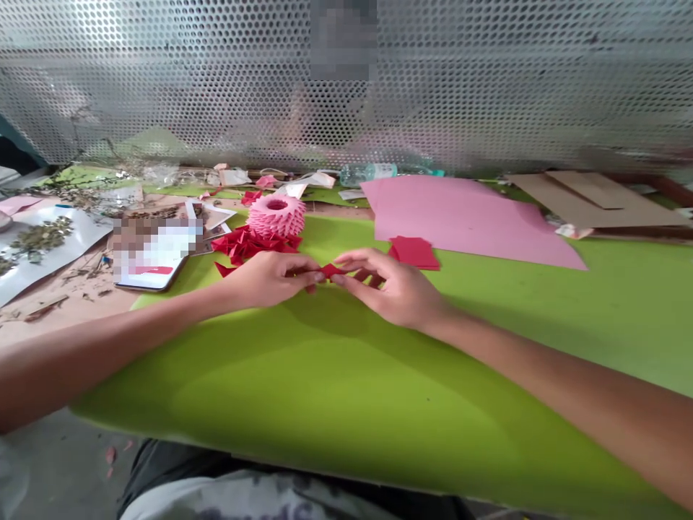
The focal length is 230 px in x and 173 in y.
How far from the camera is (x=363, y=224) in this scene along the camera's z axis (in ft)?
1.48

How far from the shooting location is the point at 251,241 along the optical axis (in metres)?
0.32

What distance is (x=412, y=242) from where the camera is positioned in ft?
1.40

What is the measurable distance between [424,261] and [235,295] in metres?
0.29

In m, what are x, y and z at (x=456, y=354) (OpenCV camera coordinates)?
(0.107, 0.130, 0.289)

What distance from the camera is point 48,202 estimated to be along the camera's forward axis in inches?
11.98

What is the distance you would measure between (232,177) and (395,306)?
46.9 cm

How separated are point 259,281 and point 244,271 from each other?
26 mm

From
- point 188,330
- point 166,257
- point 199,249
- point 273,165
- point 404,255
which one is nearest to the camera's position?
point 188,330

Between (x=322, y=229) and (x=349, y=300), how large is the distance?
0.19 m

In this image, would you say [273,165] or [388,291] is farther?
[273,165]

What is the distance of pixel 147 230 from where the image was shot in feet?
1.04

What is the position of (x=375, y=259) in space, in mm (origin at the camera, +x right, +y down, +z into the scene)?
(28, -1, 267)

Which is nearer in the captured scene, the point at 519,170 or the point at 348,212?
the point at 348,212

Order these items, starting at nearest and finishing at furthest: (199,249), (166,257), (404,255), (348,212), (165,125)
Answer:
(166,257) < (199,249) < (404,255) < (348,212) < (165,125)

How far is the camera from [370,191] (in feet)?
1.66

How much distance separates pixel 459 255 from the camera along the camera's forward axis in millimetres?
426

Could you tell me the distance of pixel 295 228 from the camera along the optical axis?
37.5 cm

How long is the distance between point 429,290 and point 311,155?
588 mm

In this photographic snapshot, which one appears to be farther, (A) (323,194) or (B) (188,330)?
(A) (323,194)

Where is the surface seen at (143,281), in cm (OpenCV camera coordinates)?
(-25.8, 3.9, 23.8)

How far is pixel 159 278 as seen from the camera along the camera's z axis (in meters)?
0.25

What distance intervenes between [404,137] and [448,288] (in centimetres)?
70.2
